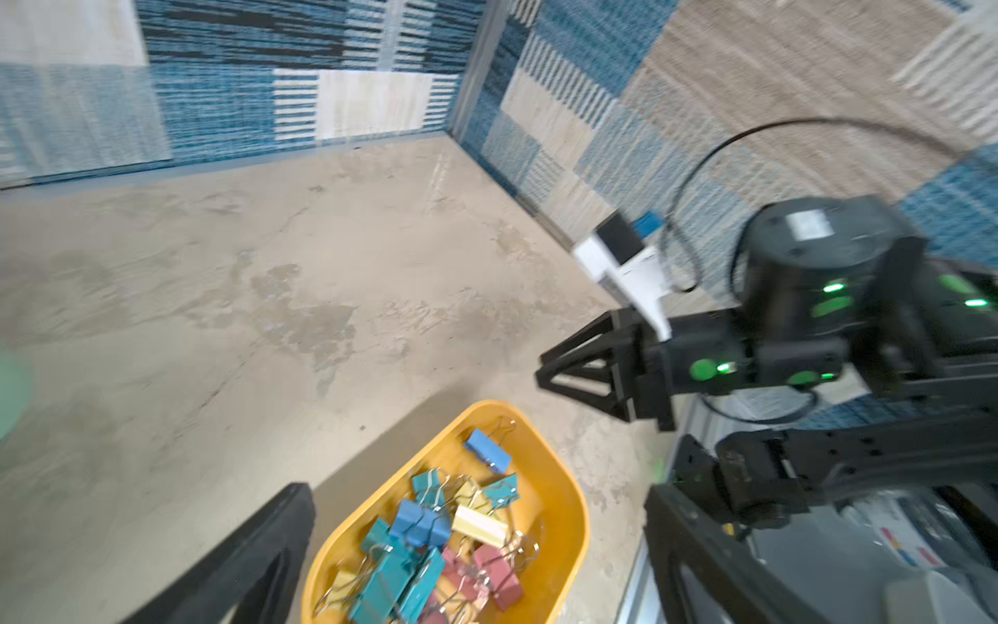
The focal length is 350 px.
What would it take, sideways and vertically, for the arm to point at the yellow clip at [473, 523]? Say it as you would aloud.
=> left: one centimetre, then down: twenty-two centimetres
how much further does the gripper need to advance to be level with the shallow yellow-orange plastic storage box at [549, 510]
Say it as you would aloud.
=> eighteen centimetres
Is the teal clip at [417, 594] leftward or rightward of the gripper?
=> left
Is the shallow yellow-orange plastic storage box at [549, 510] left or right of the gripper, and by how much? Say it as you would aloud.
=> right: seven centimetres
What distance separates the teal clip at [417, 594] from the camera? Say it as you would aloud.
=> twenty-eight centimetres
